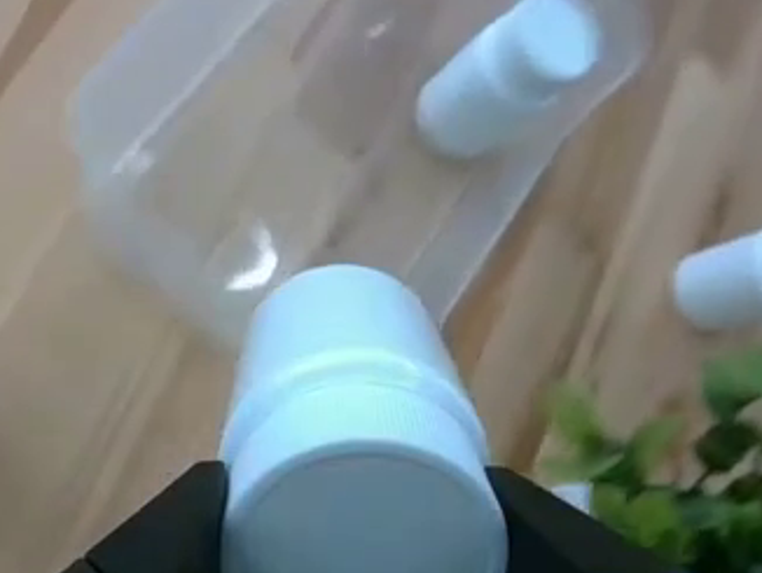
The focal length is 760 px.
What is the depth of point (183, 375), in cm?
29.4
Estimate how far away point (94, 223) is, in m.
0.291
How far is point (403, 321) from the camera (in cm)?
12.5
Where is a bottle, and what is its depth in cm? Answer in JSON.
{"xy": [536, 50], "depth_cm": 27.9}
